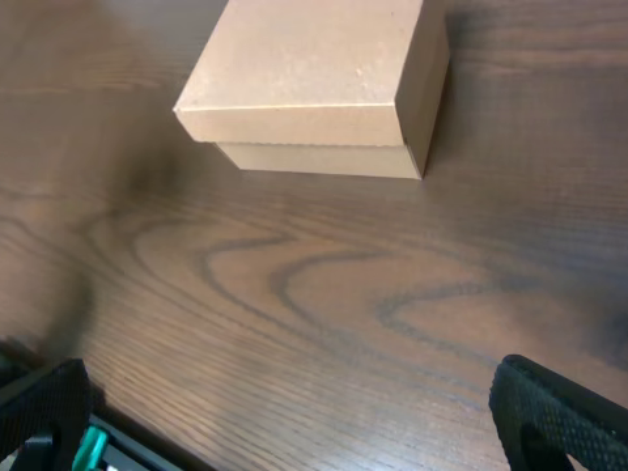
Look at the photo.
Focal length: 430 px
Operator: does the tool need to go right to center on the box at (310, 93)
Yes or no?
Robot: yes
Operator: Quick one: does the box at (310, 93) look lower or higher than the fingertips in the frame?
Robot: higher
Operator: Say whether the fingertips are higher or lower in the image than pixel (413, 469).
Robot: higher
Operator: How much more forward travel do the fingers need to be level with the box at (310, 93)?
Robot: 245 millimetres
